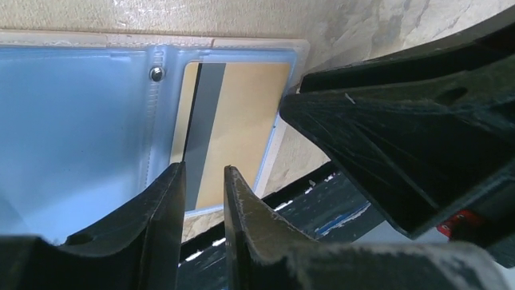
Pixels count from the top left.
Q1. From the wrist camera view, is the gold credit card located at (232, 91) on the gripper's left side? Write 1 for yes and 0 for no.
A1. 0

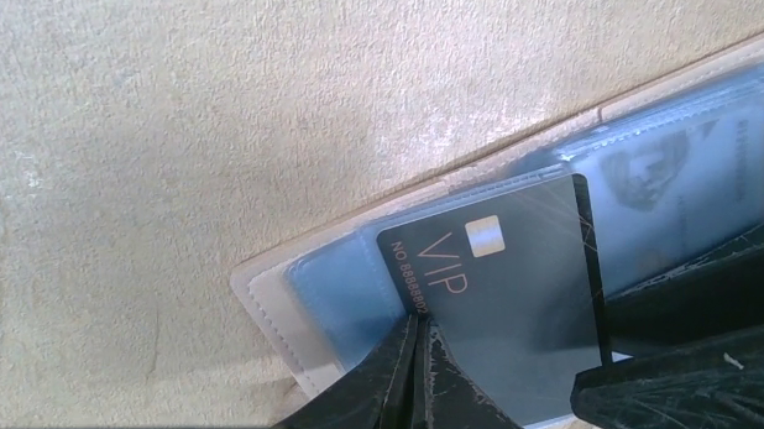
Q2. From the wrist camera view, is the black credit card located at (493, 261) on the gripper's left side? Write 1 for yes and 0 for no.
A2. 0

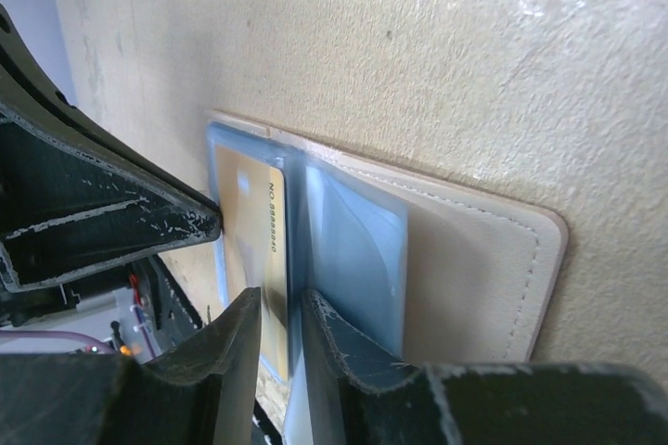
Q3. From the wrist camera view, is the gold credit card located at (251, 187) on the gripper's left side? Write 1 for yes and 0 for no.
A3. 1

